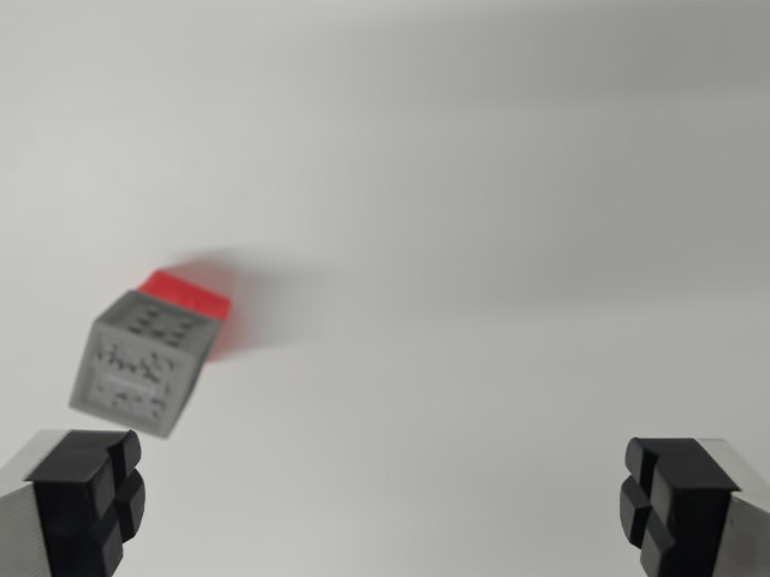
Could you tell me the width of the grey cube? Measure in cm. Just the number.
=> 5.8
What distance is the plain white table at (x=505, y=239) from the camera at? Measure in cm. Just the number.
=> 42.0
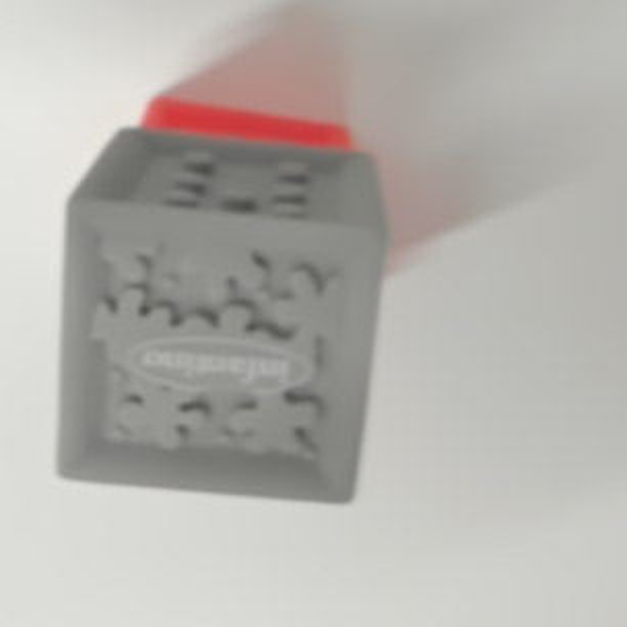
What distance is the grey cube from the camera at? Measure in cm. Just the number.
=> 18.5
